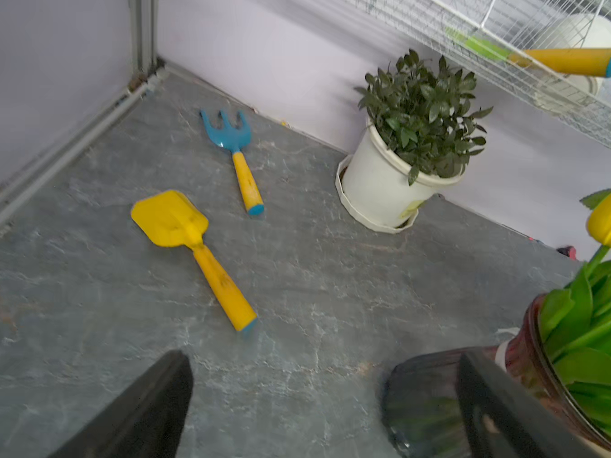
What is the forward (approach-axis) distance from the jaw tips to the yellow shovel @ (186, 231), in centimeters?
Around 23.8 centimeters to go.
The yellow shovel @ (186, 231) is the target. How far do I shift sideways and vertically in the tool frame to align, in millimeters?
Go 155 millimeters to the left and 112 millimeters down.
